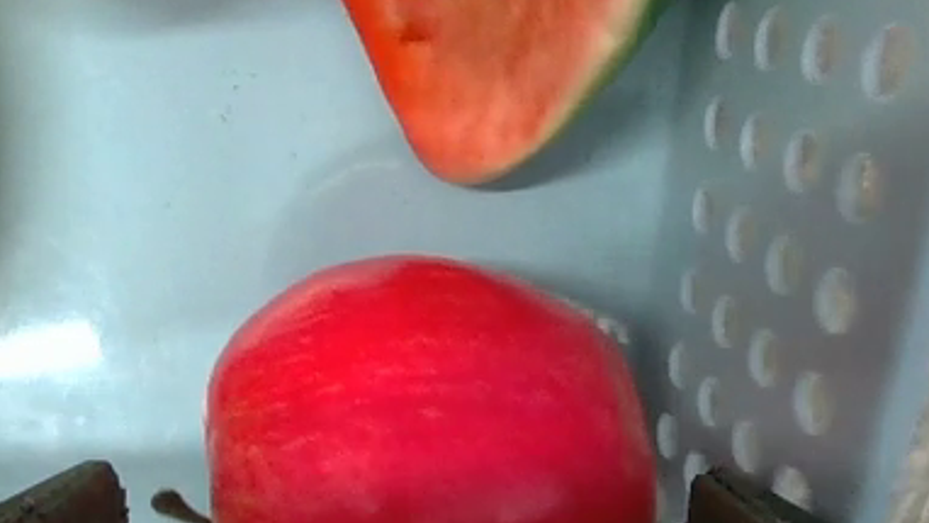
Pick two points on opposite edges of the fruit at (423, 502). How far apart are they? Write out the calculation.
True size ≈ 6.8 cm
Endpoints: (215, 520), (652, 484)
Size in pixels = sqrt((652 - 215)^2 + (520 - 484)^2) = 438 px
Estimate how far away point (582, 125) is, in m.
0.180
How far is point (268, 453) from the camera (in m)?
0.140
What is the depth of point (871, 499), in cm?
12.1
